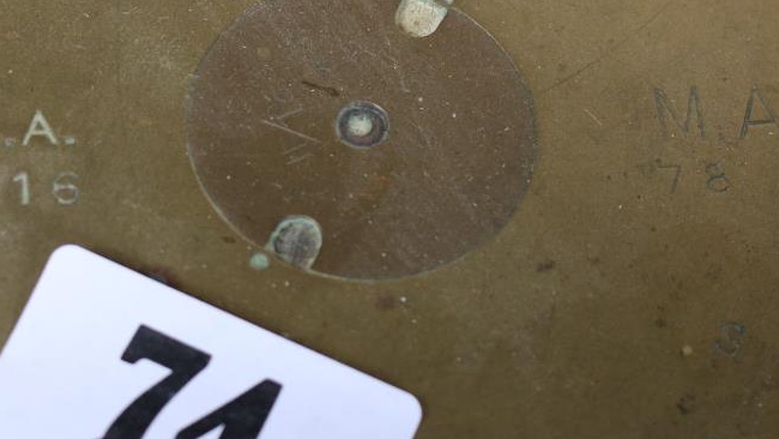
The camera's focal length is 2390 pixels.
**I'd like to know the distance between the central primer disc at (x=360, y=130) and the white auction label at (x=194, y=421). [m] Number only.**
0.036

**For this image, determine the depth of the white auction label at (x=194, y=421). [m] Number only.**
0.222

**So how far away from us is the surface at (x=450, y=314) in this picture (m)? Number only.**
0.231

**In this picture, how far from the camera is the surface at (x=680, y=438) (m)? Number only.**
0.228

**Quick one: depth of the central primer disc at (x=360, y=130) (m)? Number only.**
0.240

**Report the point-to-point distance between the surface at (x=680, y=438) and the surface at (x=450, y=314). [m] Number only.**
0.025

